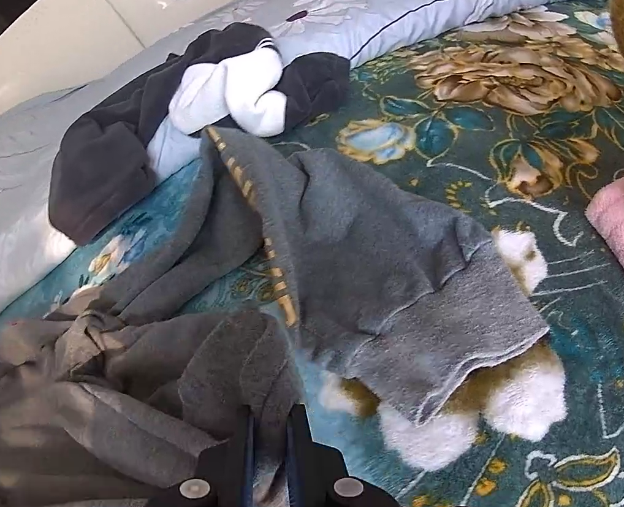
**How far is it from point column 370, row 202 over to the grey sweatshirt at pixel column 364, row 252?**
Around 4.0 cm.

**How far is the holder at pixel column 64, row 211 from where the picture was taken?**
I can't find the holder in this picture.

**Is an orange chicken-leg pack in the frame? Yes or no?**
No

